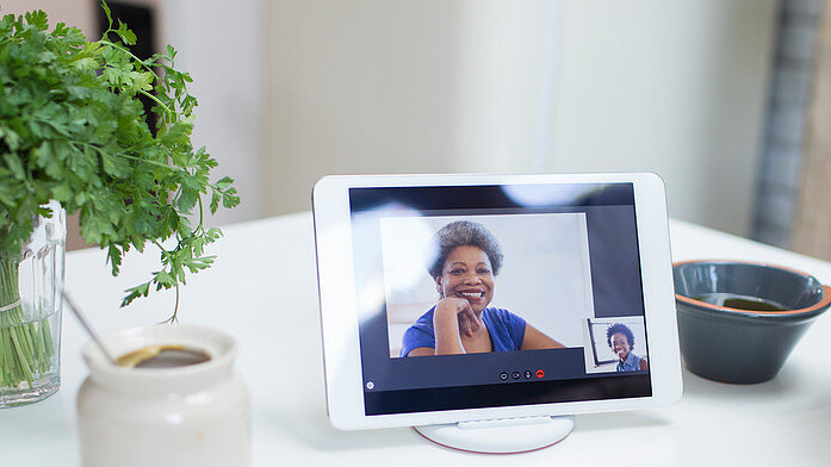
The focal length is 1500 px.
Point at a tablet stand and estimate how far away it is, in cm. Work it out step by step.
Position in the image: (500, 434)
Edge pixels: (423, 436), (571, 430)
Apparent span = sqrt((571 - 423)**2 + (436 - 430)**2) = 148 px
Real span ~ 8.4 cm
Depth = focal length * real span / apparent span = 1500 * 8.4 / 148 = 85.1 cm
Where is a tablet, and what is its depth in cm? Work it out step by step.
Position in the image: (495, 298)
Edge pixels: (318, 298), (673, 294)
Apparent span = sqrt((673 - 318)**2 + (298 - 294)**2) = 355 px
Real span ~ 20.0 cm
Depth = focal length * real span / apparent span = 1500 * 20.0 / 355 = 84.5 cm
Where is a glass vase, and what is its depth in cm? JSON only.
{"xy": [0, 318], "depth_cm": 84.0}
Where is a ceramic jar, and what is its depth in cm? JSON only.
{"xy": [163, 444], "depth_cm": 69.8}
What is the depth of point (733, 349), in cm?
92.1
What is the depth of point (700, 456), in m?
0.856
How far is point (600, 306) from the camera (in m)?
0.861
